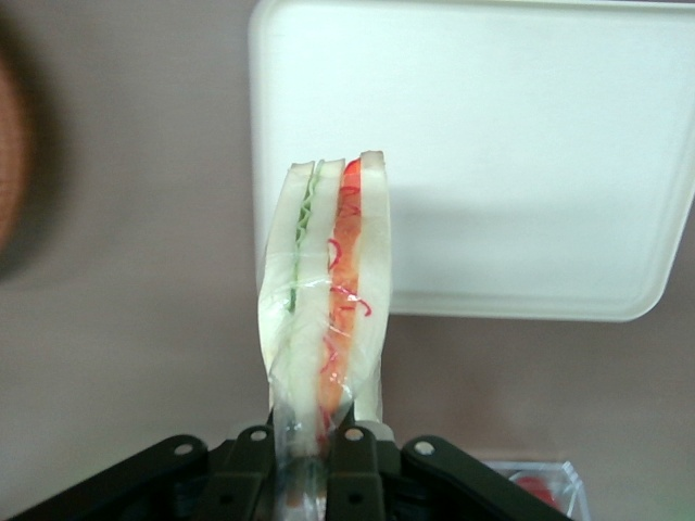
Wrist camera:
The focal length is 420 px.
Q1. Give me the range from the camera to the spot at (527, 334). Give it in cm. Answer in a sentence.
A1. The camera depth at the spot at (527, 334) is 41.9 cm.

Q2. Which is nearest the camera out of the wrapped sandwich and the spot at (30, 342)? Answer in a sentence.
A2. Measured from the camera, the closer of the wrapped sandwich and the spot at (30, 342) is the wrapped sandwich.

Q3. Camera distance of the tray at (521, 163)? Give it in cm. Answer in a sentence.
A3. The z-distance from the camera to the tray at (521, 163) is 36.2 cm.

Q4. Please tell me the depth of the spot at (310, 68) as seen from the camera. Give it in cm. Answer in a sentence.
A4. The distance from the camera to the spot at (310, 68) is 33.9 cm.

